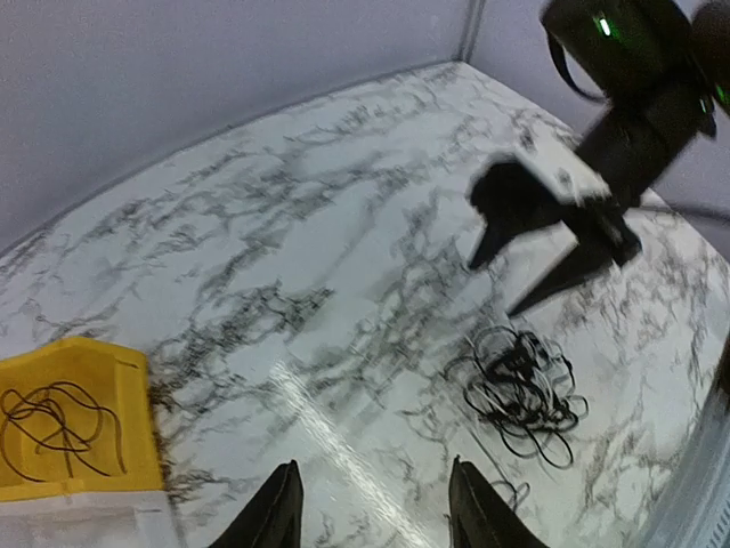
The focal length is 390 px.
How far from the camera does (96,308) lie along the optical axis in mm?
337

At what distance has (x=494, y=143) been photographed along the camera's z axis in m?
0.543

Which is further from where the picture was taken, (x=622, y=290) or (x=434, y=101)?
(x=434, y=101)

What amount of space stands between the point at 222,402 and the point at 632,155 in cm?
35.3

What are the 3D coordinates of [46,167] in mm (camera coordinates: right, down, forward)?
(-428, -150, 365)

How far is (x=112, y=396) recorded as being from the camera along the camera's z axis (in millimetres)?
288

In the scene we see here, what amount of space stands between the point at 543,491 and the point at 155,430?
338 millimetres

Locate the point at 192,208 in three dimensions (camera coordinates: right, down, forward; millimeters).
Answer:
(-215, -88, 422)

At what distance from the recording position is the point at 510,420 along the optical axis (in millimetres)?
311

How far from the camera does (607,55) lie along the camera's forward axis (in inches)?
5.90

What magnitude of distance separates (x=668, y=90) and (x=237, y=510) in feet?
1.354

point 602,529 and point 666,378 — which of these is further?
point 666,378

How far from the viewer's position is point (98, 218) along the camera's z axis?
0.405 meters

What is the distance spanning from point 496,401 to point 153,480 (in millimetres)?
292

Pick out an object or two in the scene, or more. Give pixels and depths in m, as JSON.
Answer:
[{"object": "yellow bin", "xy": [103, 363], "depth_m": 0.263}]

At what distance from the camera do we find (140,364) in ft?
0.918

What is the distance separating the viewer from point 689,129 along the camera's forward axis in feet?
0.530

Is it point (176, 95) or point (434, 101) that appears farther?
point (434, 101)
